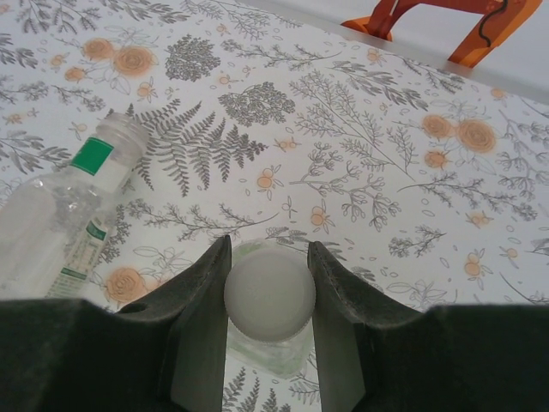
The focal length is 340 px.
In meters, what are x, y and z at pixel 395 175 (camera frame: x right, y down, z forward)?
(0.113, -0.027, 0.317)

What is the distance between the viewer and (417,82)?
362mm

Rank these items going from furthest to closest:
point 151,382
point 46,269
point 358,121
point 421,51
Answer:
1. point 421,51
2. point 358,121
3. point 46,269
4. point 151,382

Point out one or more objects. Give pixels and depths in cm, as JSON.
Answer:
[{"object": "white bottle cap", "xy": [269, 293], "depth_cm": 11.8}, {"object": "green-tinted bottle", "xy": [268, 356], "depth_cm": 25.2}]

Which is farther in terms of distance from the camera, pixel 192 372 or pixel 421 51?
pixel 421 51

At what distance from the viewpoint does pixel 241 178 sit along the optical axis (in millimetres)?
307

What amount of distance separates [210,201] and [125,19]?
241 mm

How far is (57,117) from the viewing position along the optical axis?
319 millimetres

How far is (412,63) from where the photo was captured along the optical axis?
1.224 ft

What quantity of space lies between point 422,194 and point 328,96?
135 mm

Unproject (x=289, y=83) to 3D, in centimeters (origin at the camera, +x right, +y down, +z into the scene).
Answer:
(1.4, -12.6, 35.0)

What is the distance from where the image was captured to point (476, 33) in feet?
1.199

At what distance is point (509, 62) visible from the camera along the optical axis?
381 millimetres

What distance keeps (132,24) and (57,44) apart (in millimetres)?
79

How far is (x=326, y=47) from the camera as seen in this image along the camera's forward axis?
37.2 cm

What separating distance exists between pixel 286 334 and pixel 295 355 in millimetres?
156

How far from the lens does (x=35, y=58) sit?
343 millimetres

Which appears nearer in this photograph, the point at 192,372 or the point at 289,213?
the point at 192,372
